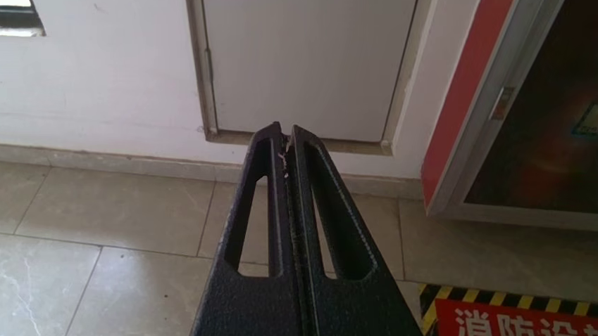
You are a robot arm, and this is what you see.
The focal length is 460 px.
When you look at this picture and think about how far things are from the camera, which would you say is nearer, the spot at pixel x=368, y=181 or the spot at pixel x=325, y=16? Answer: spot at pixel x=325, y=16
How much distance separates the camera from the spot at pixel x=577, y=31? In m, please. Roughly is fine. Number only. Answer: 0.8
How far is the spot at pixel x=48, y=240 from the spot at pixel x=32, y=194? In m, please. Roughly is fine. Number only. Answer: 0.2
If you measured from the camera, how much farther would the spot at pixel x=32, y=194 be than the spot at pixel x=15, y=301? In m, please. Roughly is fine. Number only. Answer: 0.2
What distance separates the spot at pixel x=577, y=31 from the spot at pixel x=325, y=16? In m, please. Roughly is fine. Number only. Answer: 0.5
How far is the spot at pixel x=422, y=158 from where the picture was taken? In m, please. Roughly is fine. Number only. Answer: 1.4
